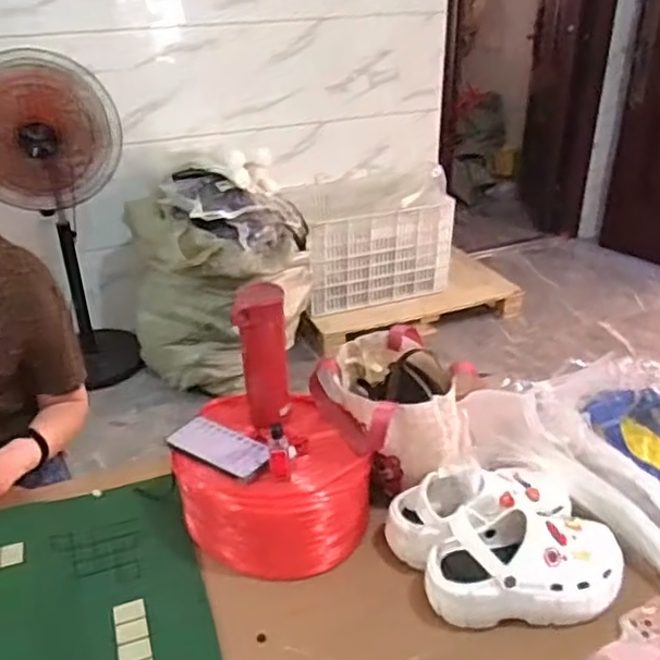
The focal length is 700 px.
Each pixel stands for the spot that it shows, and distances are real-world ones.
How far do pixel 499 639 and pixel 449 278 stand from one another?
1761 mm

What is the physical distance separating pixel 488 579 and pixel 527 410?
269mm

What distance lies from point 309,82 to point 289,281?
2.400 ft

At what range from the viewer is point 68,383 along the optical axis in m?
1.261

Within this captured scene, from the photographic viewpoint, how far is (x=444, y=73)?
2504 millimetres

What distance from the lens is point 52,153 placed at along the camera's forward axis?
197.1cm

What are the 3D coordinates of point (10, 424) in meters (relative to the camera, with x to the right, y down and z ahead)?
(-0.558, 0.164, 1.218)

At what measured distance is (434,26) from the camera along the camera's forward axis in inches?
93.31

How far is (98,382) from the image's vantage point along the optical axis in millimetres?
2469

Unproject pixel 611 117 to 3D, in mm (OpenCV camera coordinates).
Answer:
(1076, -814, 2667)

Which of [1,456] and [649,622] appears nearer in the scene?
[649,622]

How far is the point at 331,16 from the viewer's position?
2331 millimetres

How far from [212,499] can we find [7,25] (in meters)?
1.766

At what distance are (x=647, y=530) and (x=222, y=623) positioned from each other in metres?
0.546

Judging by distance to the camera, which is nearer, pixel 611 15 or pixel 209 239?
pixel 209 239

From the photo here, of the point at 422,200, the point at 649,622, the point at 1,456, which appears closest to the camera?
the point at 649,622

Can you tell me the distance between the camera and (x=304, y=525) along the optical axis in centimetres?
92.7

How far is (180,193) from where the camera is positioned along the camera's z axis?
2.086m

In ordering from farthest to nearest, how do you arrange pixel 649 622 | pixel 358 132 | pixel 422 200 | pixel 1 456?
pixel 358 132 → pixel 422 200 → pixel 1 456 → pixel 649 622

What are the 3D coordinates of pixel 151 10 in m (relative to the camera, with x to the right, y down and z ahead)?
(-0.546, -0.981, 2.141)

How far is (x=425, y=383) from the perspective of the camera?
97.9 cm

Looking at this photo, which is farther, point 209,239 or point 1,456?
point 209,239

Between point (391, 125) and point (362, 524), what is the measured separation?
1.905m
